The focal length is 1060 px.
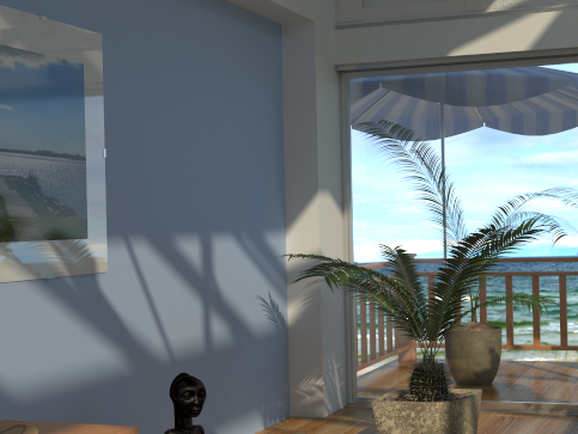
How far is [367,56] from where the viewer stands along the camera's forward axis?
6.09 m

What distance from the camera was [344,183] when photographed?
20.5ft

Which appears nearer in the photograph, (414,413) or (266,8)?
(414,413)

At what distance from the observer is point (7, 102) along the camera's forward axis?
12.0 ft

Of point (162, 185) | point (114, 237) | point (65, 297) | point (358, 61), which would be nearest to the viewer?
point (65, 297)

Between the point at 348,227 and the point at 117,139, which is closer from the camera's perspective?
the point at 117,139

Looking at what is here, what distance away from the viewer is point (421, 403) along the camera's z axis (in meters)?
4.88

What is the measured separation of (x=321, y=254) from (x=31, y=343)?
2.40 metres

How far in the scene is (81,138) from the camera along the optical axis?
4079 mm

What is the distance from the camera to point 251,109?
557 cm

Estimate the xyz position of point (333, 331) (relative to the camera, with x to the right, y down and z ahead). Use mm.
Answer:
(254, 657, 6057)

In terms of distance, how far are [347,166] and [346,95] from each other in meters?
0.42

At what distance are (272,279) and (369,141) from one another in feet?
3.49

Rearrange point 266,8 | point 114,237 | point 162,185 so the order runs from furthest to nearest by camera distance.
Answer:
1. point 266,8
2. point 162,185
3. point 114,237

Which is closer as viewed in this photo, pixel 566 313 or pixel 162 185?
pixel 162 185

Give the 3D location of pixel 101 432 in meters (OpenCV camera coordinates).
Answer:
(-0.58, 0.66, 3.30)

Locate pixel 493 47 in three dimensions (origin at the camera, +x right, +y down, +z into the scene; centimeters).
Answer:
(113, -94, 581)

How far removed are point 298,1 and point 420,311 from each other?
1807 mm

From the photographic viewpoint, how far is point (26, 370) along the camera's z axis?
374cm

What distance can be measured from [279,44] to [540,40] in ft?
4.71

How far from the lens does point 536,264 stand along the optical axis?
585cm

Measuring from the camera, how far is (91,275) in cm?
413

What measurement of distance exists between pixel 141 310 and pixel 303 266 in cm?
161
